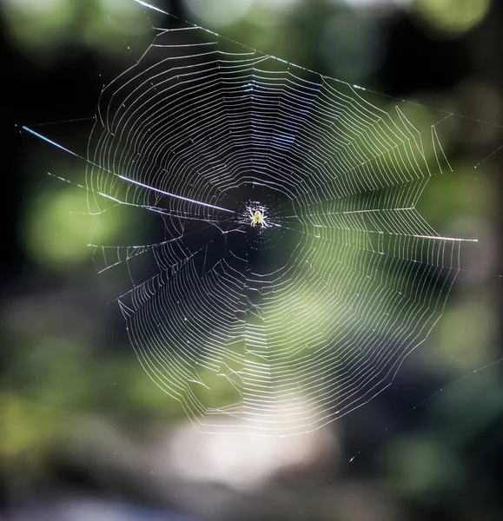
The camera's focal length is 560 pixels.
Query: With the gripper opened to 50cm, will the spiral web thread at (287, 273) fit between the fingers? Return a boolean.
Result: true
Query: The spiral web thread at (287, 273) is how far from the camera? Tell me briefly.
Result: 31.6cm.
